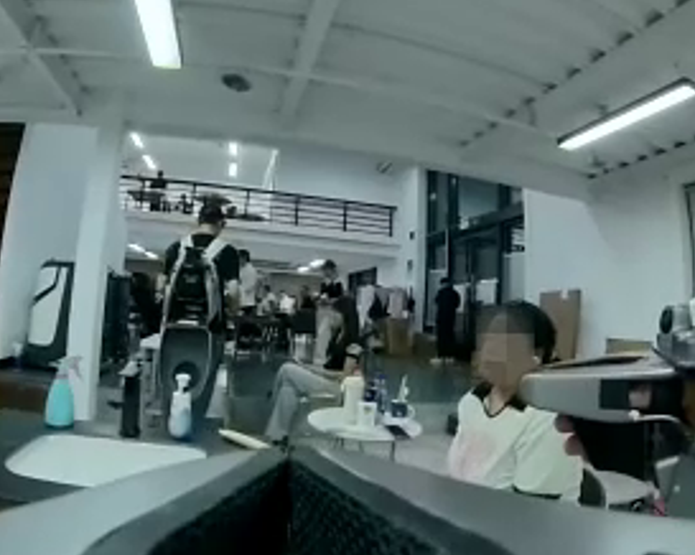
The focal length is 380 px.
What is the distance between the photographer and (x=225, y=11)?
1.949 meters

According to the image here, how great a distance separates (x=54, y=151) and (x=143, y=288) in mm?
1669

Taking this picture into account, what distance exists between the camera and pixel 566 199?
476.1 centimetres

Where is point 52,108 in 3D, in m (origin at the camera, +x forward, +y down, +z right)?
(2.610, -1.508, -2.568)

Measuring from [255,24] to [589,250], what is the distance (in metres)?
4.397

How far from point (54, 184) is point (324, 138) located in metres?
2.663

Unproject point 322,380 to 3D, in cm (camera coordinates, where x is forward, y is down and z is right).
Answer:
(290.1, 79.0, -18.3)

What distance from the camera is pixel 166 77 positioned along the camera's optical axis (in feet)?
8.643

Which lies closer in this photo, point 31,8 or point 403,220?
point 31,8

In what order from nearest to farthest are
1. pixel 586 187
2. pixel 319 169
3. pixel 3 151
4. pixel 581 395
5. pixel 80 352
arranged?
pixel 581 395 → pixel 80 352 → pixel 3 151 → pixel 586 187 → pixel 319 169

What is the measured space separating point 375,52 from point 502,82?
1.011 metres

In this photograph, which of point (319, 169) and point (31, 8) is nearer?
point (31, 8)

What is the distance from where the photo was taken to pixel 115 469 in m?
0.708

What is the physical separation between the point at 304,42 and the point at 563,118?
2.320 metres

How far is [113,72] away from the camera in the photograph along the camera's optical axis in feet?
8.160

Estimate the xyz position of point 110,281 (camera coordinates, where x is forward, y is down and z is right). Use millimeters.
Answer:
(3438, 58, -2378)

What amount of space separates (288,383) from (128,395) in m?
2.027

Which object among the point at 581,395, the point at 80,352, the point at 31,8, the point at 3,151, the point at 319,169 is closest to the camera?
the point at 581,395

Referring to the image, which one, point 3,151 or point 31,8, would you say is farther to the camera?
point 3,151

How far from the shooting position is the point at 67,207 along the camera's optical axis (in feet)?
10.539

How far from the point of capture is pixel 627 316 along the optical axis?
3.908 m

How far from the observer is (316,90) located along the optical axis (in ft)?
9.643

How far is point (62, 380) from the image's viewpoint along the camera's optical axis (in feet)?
2.772
